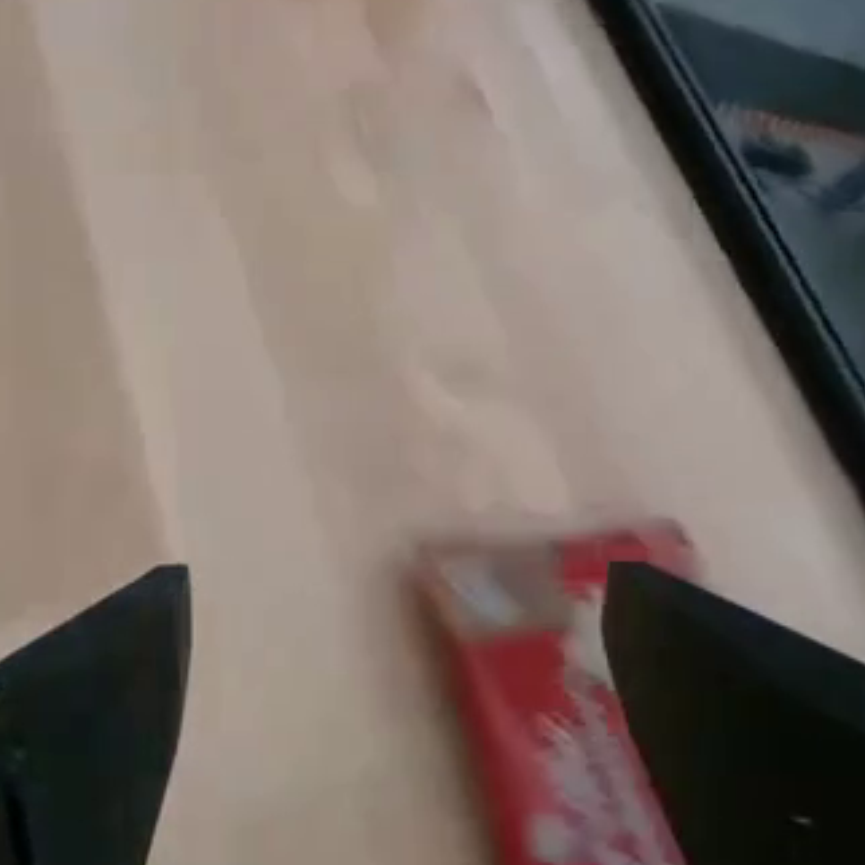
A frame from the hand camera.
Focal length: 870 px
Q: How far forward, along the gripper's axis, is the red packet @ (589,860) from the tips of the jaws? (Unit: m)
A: 0.06 metres from the fingertips.
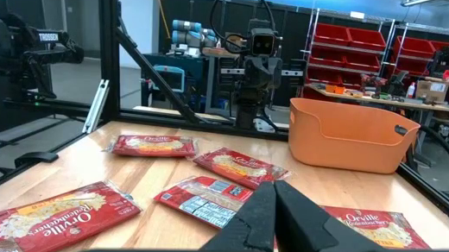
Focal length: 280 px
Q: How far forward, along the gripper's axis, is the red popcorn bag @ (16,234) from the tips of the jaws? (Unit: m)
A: 0.15 metres from the fingertips.
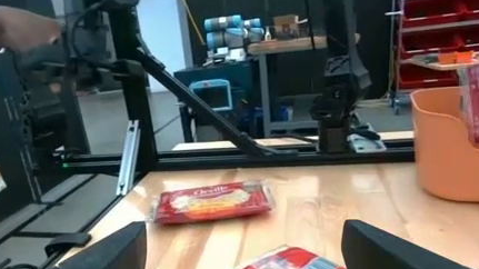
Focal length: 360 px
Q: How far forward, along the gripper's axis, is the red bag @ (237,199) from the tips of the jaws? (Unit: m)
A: 0.37 metres from the fingertips.
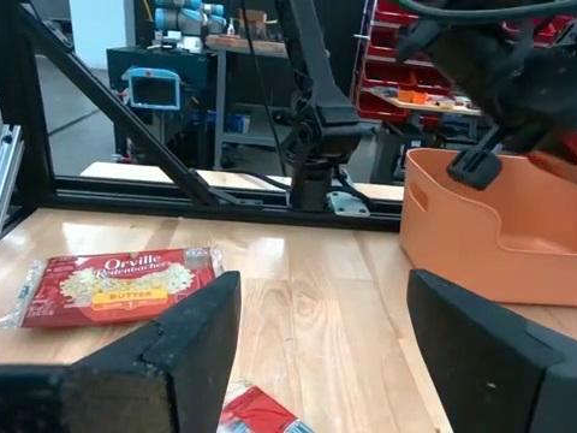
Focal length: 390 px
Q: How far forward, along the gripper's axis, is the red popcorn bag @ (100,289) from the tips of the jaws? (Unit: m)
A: 0.20 metres from the fingertips.
